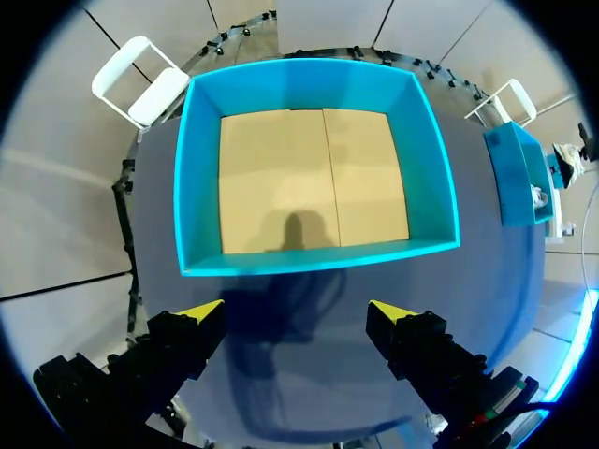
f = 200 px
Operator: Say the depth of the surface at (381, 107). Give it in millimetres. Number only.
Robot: 332
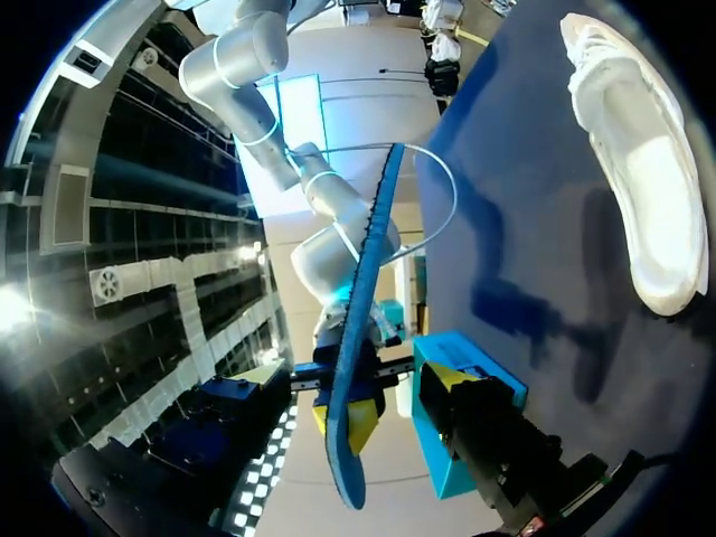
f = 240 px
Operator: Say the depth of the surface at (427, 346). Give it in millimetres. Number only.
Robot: 580
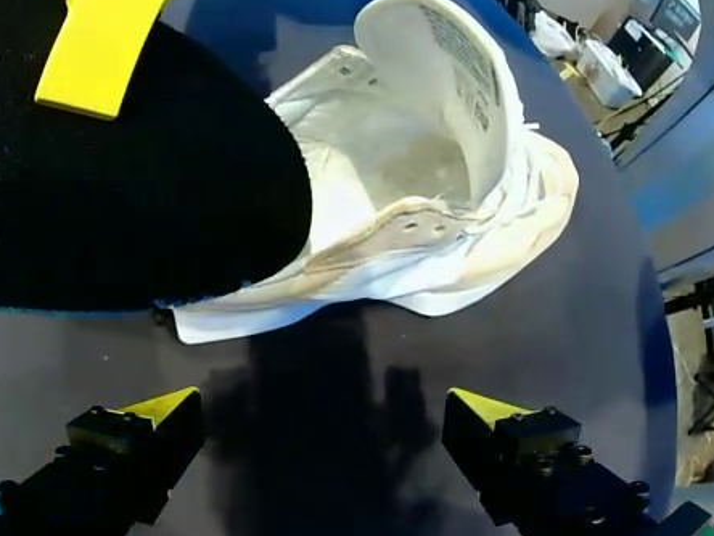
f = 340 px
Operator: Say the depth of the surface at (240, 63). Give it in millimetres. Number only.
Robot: 258
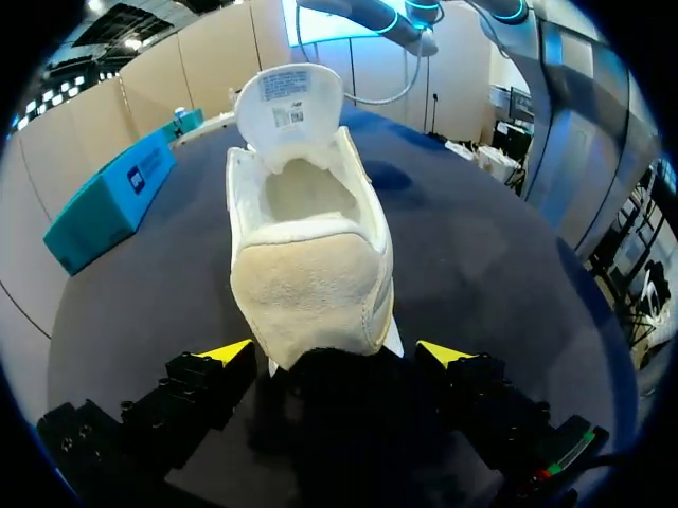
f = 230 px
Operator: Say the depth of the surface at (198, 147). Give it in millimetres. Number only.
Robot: 590
